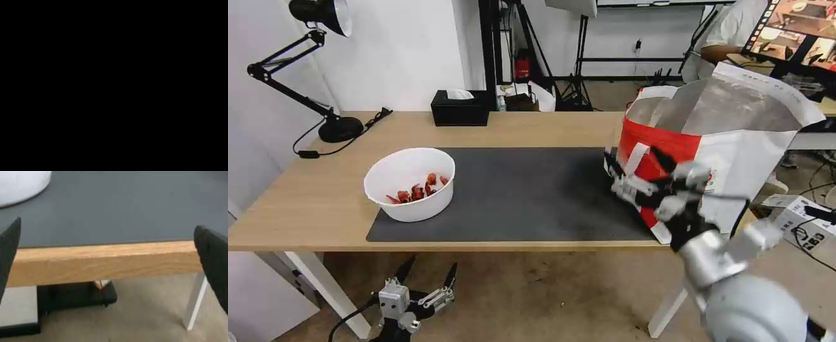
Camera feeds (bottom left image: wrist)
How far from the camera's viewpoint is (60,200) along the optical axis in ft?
0.989

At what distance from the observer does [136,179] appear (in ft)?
1.350

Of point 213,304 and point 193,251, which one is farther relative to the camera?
point 213,304

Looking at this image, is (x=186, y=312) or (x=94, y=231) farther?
(x=186, y=312)

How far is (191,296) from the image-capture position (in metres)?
1.263

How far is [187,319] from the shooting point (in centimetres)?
131.0

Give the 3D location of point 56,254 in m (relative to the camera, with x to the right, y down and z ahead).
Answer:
(-0.059, -0.002, 0.225)

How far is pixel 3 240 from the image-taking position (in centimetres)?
10.5

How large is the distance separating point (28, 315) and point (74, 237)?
93.8cm

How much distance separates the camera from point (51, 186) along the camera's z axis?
334mm

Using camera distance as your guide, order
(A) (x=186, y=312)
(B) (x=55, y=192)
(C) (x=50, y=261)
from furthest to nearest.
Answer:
1. (A) (x=186, y=312)
2. (B) (x=55, y=192)
3. (C) (x=50, y=261)

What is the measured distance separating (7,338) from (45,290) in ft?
0.885

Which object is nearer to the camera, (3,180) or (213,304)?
(3,180)

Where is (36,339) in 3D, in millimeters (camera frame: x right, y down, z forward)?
(-380, 306, 1097)

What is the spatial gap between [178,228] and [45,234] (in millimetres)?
165

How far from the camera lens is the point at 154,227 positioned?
0.289m

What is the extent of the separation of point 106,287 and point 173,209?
41.09 inches

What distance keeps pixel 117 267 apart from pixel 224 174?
1.243 feet

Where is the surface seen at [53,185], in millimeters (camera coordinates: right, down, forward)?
(-95, -83, 338)

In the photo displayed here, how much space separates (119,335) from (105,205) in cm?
96.1

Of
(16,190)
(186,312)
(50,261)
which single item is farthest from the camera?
(186,312)

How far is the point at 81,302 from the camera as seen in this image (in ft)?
4.118

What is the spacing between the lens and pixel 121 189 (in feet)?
1.193
